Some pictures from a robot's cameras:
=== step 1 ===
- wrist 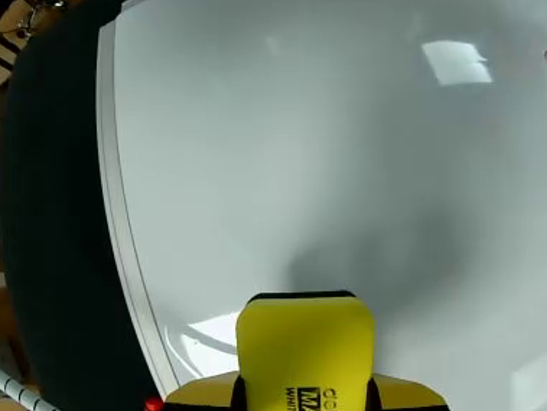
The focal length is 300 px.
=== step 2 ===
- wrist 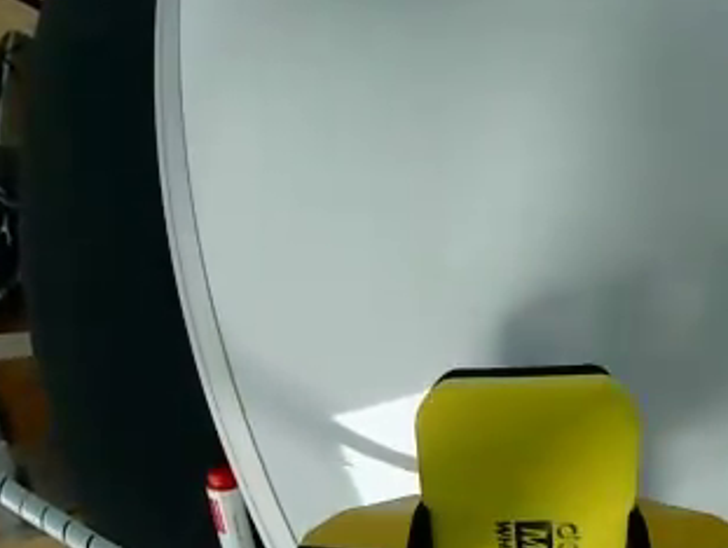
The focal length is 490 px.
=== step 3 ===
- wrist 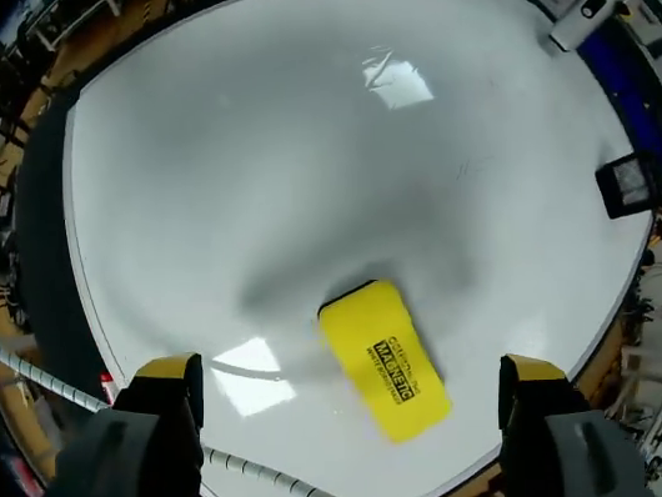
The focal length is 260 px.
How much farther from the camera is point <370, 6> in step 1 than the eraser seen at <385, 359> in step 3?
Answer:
4.2cm
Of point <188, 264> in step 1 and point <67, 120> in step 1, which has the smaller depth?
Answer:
Point <188, 264> in step 1
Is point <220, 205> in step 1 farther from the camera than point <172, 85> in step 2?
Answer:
No
